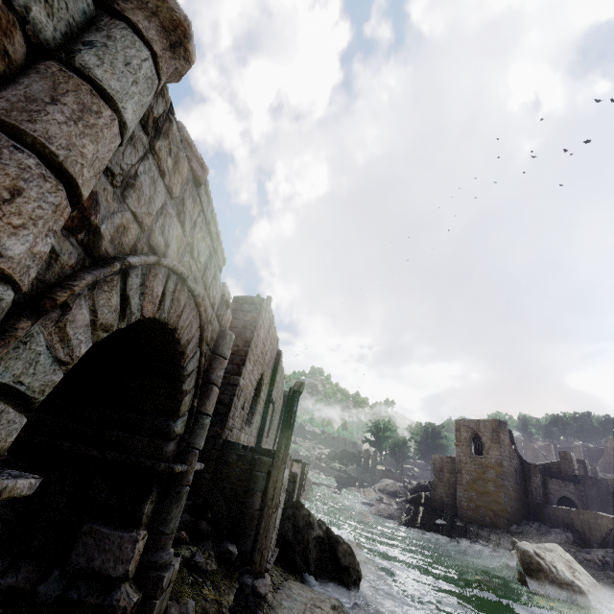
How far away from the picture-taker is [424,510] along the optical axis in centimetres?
4069

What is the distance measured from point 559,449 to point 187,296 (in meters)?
90.8

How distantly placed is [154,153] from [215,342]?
14.8 feet

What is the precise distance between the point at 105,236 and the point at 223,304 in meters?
4.24

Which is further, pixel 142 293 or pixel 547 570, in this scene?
pixel 547 570

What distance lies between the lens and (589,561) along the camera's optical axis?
24.2 m

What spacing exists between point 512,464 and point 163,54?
46.5m

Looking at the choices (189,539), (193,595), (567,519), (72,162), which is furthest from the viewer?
(567,519)

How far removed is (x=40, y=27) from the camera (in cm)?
170

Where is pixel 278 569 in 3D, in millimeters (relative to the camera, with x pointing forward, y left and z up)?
(11344, 1046, -9695)

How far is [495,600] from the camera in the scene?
1802 cm

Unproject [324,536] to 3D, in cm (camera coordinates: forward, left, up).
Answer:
(1293, -75, -968)

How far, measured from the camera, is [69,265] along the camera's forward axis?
90.3 inches

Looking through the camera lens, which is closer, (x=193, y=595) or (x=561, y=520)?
(x=193, y=595)

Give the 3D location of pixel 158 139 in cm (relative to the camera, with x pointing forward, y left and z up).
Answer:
(307, 148, 167)

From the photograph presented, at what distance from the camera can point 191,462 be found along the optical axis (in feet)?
19.4

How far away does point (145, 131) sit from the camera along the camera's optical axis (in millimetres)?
2832

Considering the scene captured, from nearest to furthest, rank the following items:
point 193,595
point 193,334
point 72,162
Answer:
point 72,162
point 193,334
point 193,595

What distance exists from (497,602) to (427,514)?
75.5 feet

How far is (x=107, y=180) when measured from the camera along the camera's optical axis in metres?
2.50

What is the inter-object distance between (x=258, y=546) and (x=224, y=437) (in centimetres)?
494

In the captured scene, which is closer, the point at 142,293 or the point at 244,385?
the point at 142,293

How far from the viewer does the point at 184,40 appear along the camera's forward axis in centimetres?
248
